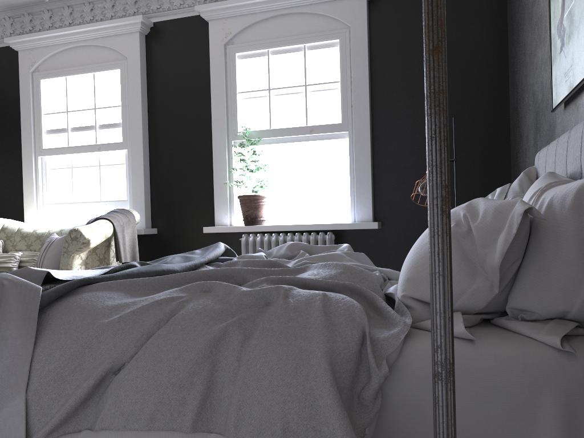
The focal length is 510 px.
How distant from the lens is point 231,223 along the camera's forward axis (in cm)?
589

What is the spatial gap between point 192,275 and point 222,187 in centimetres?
383

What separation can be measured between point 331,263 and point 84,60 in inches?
221

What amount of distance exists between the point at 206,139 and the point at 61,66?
7.43ft

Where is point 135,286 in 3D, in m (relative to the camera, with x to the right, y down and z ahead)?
(-0.63, 0.23, 2.05)

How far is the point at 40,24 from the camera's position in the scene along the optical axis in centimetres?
670

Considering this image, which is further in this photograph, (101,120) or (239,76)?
(101,120)

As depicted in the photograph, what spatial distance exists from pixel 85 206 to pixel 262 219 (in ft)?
8.24

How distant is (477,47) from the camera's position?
518 centimetres

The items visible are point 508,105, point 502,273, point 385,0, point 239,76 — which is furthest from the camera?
point 239,76

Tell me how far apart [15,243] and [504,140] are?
5651mm

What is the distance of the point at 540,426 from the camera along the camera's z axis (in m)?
1.32

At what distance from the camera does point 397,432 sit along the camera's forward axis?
4.68 ft

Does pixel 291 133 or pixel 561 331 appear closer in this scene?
pixel 561 331

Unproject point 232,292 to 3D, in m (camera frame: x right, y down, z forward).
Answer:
(-0.21, 0.22, 1.79)

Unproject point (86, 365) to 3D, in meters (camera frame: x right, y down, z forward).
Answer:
(-0.67, 0.44, 1.65)

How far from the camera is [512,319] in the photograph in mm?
1555

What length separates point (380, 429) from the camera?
1.44 meters

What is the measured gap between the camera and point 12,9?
6.75 metres

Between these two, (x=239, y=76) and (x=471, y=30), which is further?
(x=239, y=76)

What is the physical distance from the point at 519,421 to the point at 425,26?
1.07 meters

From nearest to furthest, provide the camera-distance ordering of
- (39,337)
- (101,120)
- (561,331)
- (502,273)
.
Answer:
(561,331), (502,273), (39,337), (101,120)

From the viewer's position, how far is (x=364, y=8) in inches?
211
